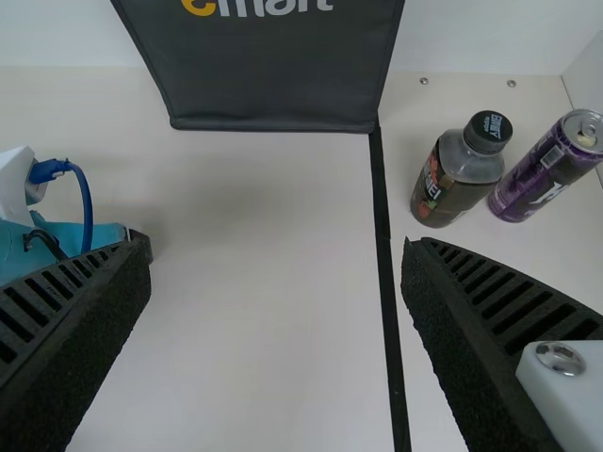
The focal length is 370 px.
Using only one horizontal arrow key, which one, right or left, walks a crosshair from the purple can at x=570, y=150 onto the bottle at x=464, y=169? Left
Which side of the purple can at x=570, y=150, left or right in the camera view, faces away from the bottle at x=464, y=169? Right
